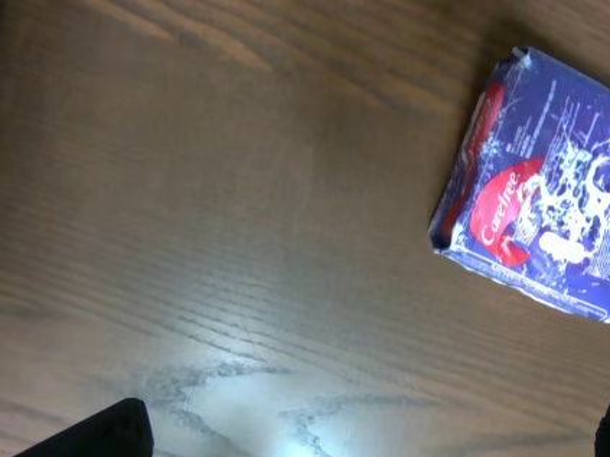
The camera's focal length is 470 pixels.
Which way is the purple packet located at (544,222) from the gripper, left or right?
Pretty sure it's right.

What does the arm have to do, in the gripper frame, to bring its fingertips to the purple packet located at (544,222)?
It's 9.5 cm right, 2.3 cm down and 17.1 cm forward in the gripper's frame.

